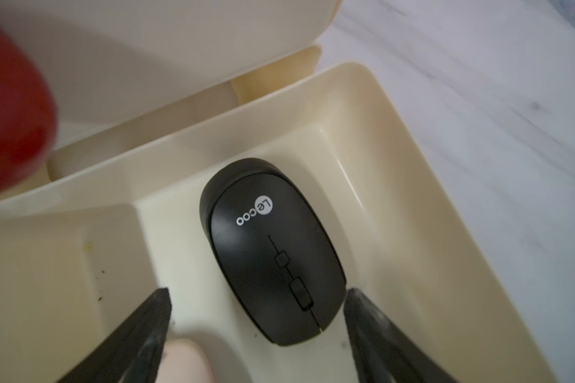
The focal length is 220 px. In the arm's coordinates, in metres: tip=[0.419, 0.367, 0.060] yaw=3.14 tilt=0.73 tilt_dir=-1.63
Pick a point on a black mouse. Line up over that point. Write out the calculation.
Black mouse: at (271, 244)
Where the gripper would land: (256, 296)
Offset right in the picture ≈ 0.007 m
Offset up in the picture ≈ 0.023 m
Picture right, in the arm's axes = (cos(yaw), sin(yaw)) = (cos(3.14), sin(3.14)) = (-1.000, 0.002)
Picture up, in the arm's axes = (-sin(yaw), cos(yaw)) = (-0.002, -1.000)
Move = offset right × picture right + offset up × picture up = 0.007 × (-1.000, 0.002) + 0.023 × (-0.002, -1.000) = (-0.007, -0.023) m
Target = tip + move = (0.419, 0.367) + (-0.007, -0.023) = (0.412, 0.344) m
Distance to move = √((-0.007)² + (-0.023)²) = 0.024 m
Already lined up (within 0.02 m)? 0.024 ≥ 0.02, so no
